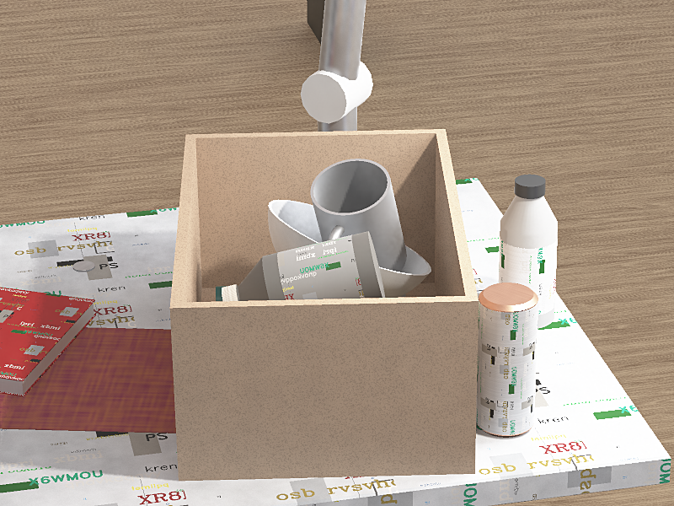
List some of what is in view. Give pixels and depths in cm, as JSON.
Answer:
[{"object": "bottle", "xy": [314, 273], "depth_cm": 188.7}, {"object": "can", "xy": [506, 359], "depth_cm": 190.3}]

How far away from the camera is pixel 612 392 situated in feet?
6.61

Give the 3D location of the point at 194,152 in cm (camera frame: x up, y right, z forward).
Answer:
(9.9, -14.0, 210.9)

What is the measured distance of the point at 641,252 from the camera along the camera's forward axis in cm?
428.4

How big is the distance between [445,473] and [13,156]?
301.4 cm

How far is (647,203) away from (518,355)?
8.680ft

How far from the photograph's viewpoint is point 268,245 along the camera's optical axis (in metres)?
2.19

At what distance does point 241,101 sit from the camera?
5040mm

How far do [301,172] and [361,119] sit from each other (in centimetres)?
278.3

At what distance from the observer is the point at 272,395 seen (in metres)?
1.85

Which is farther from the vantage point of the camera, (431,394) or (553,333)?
(553,333)

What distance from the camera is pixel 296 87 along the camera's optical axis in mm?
5119

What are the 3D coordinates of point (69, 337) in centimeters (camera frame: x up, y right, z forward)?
(-8.3, -26.3, 211.0)

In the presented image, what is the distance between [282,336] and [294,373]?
3.6cm

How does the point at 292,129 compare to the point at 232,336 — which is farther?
the point at 292,129

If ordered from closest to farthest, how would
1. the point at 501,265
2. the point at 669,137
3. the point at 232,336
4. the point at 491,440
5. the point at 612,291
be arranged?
the point at 232,336, the point at 491,440, the point at 501,265, the point at 612,291, the point at 669,137

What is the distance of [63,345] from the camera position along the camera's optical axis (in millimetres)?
2098

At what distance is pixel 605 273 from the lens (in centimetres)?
420.1
